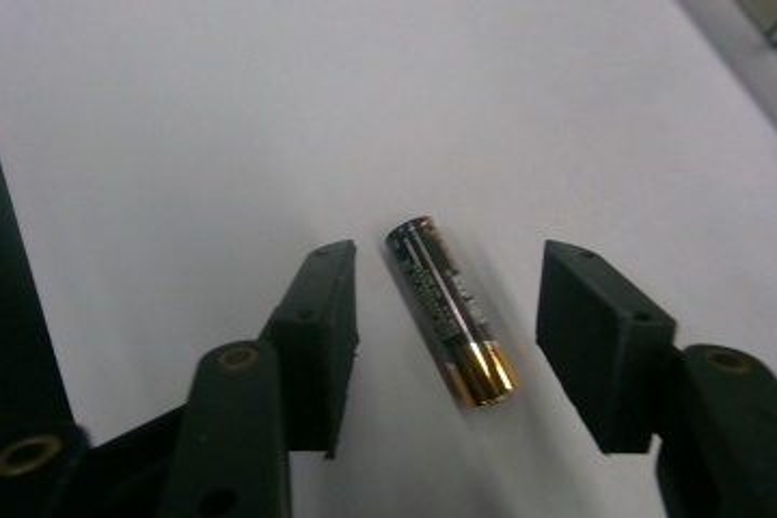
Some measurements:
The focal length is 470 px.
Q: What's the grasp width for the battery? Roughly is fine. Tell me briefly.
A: Roughly 14 mm.
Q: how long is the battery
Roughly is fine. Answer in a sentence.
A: That's around 52 mm.
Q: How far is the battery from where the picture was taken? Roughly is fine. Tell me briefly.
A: 117 mm, roughly.
